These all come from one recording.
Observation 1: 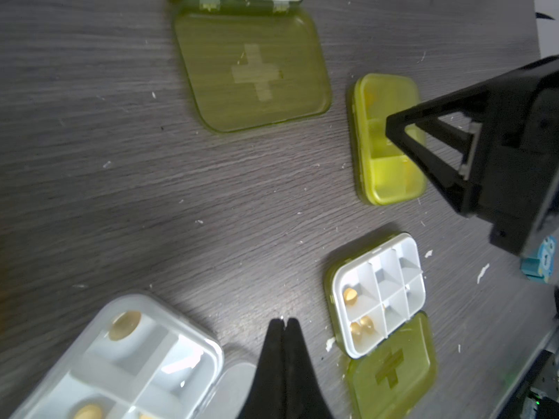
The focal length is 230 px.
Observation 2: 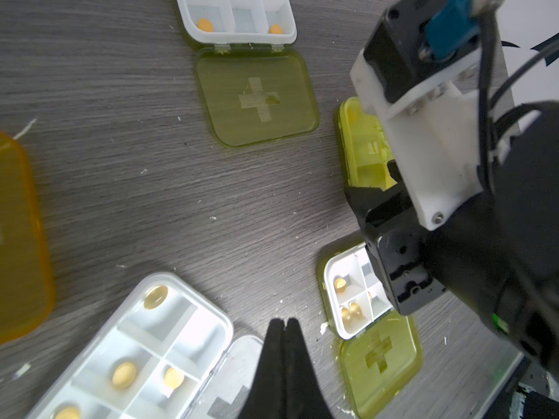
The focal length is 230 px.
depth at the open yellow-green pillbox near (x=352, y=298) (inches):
8.0
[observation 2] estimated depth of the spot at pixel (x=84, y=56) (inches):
5.5
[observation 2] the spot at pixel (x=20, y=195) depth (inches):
4.7
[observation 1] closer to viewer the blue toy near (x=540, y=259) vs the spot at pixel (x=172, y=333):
spot at pixel (x=172, y=333)
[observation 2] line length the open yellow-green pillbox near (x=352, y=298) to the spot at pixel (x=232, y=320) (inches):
4.0
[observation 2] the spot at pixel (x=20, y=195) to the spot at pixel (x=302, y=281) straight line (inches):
7.3
